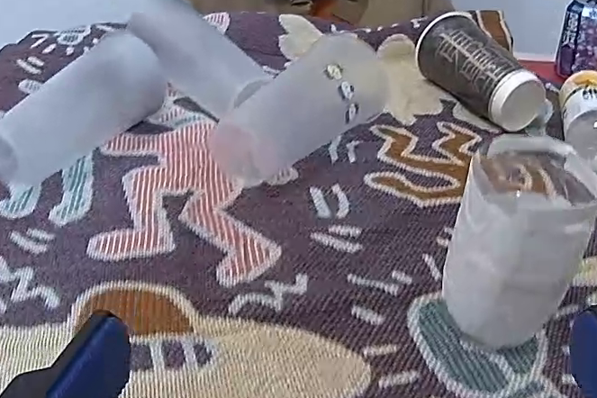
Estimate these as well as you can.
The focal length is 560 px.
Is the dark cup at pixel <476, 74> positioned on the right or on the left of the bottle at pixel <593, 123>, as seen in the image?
left
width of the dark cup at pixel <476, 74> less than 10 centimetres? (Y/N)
Y
